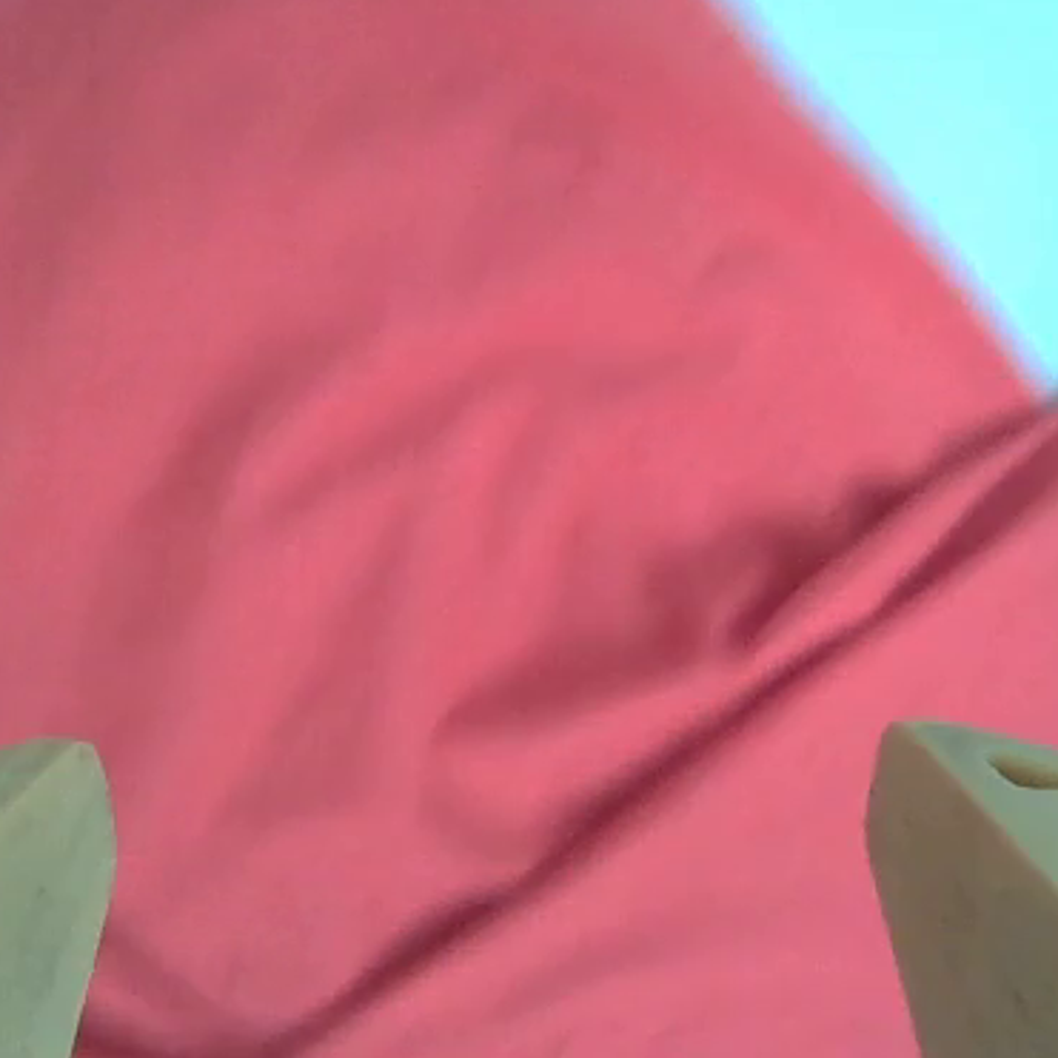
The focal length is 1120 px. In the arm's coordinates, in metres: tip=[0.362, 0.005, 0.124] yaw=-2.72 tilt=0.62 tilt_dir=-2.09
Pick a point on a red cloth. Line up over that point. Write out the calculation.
Red cloth: at (346, 377)
Going straight down, the gripper lands at: (156, 517)
Offset right in the image ≈ 0.034 m
Offset up in the image ≈ 0.022 m
Image right, in the arm's axes = (cos(yaw), sin(yaw)) = (cos(-2.72), sin(-2.72)) = (-0.912, -0.409)
Image up, in the arm's axes = (-sin(yaw), cos(yaw)) = (0.409, -0.912)
Move = offset right × image right + offset up × image up = 0.034 × (-0.912, -0.409) + 0.022 × (0.409, -0.912) = (-0.022, -0.034) m
Target = tip + move = (0.362, 0.005) + (-0.022, -0.034) = (0.340, -0.029) m
Length of the move = √((-0.022)² + (-0.034)²) = 0.040 m
Lined up already (within 0.02 m)? 0.040 ≥ 0.02, so no
